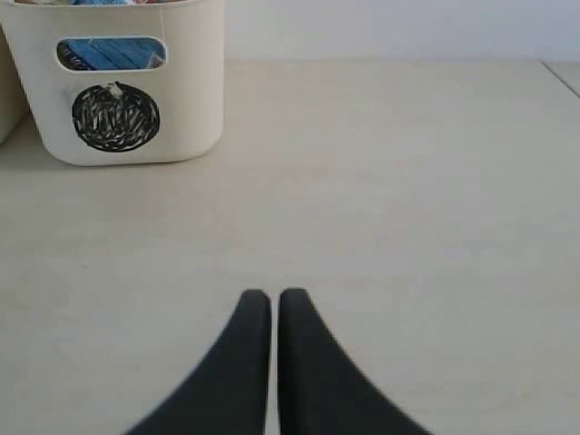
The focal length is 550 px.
The spot at <242, 359> or the spot at <51, 50>, farther from camera?
the spot at <51, 50>
depth of the spot at <298, 151>
Give it in millimetres.
approx. 496 millimetres
Let me know whether the spot at <419, 262> is farther from the camera than 800 millimetres. (yes/no)
no
What depth does the camera see the spot at <483, 324> at? Give it in millimetres.
approx. 346 millimetres
how far the spot at <298, 151> from the spot at <242, 359>
Give it in millimetres.
approx. 417 millimetres
The spot at <418, 87> — depth? Give it in millimetres.
approx. 606 millimetres
Quick check: how far is the spot at <51, 50> from the spot at <419, 262>? Give it in millimetres.
approx. 302 millimetres
Quick one: depth of the spot at <89, 99>? Give it in millimetres.
approx. 418 millimetres
